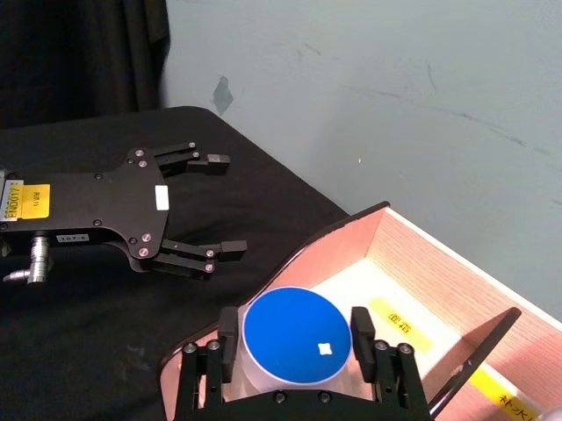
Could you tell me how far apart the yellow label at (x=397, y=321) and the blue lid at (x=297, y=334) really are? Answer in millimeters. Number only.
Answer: 133
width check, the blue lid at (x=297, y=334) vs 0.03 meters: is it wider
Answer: yes
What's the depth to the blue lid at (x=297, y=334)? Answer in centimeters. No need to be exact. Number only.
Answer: 14
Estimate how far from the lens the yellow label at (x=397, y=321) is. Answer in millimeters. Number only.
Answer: 248
